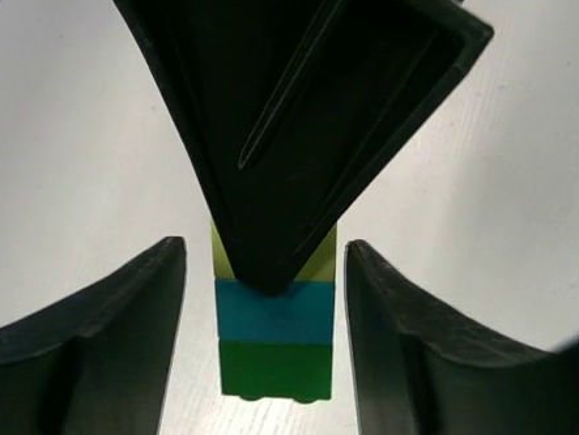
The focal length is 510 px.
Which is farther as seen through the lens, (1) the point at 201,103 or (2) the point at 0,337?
(1) the point at 201,103

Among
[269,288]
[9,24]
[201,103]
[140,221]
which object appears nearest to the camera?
[201,103]

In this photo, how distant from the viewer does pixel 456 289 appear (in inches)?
13.23

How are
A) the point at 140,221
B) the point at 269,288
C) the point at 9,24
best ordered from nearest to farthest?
the point at 269,288
the point at 140,221
the point at 9,24

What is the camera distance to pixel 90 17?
452 mm

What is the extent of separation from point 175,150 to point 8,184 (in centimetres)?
16.3

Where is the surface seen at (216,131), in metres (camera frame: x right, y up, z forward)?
(-0.015, 0.018, 0.105)

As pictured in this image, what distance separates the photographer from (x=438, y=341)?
0.258 feet

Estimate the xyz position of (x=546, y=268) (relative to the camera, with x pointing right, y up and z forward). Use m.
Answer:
(0.162, -0.032, 0.325)

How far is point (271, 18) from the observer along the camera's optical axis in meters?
0.09

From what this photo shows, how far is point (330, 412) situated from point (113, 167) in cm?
25.3

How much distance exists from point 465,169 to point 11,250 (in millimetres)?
371

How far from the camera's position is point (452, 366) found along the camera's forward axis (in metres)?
0.06

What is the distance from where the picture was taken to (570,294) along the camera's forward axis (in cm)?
31.9

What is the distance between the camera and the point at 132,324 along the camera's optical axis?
3.93 inches

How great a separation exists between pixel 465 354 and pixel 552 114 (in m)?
0.32

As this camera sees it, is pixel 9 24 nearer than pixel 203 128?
No

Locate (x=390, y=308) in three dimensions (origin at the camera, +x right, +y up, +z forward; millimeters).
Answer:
(18, -17, 95)

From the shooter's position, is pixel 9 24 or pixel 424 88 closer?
pixel 424 88

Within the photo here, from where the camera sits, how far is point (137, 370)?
10.5 cm

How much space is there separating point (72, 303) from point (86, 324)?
1.2cm

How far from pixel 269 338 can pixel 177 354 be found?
0.844 ft

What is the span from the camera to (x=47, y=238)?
1.386 ft
